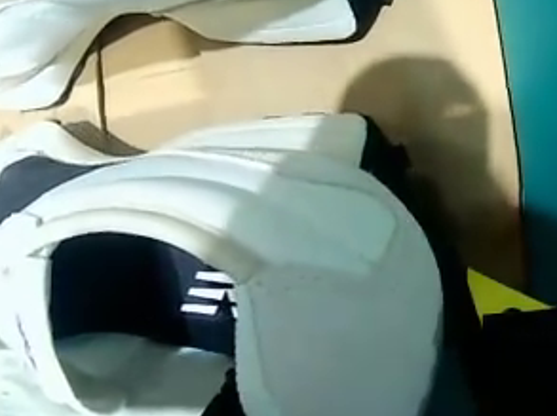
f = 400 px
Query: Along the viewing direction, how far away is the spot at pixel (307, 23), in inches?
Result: 6.0 inches.
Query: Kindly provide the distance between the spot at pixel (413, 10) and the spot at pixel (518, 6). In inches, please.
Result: 1.9 inches.
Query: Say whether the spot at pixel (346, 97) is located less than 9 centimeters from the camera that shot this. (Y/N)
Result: N.
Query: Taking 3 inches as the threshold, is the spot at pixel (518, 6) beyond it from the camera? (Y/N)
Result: Y.
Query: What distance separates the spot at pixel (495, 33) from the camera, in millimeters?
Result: 151 millimeters.
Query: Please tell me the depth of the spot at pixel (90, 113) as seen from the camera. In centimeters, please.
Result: 20.8 centimeters.
